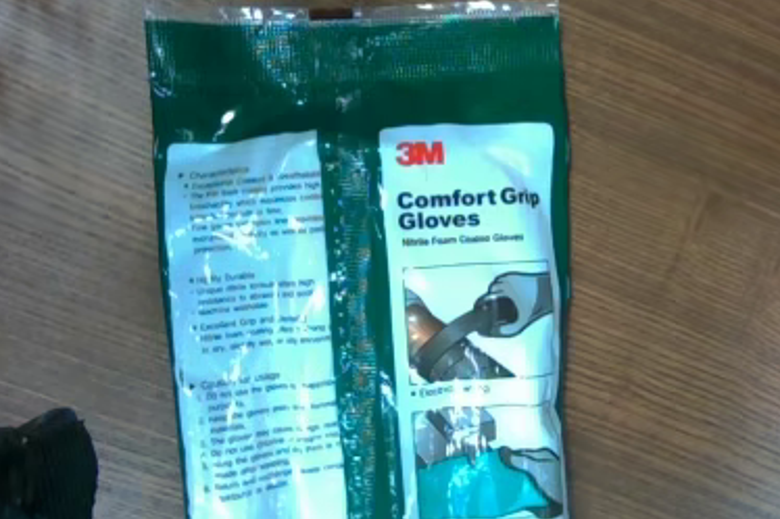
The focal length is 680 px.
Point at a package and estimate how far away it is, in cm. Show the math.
Location: (361, 126)
Edges: (166, 300), (568, 290)
Apparent span = sqrt((568 - 166)^2 + (300 - 290)^2) = 402 px
Real span: about 13.5 cm
Distance from the camera = focal length * real span / apparent span = 680 * 13.5 / 402 = 22.8 cm
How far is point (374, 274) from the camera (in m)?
0.224
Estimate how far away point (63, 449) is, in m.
0.087
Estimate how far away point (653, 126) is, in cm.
25.7
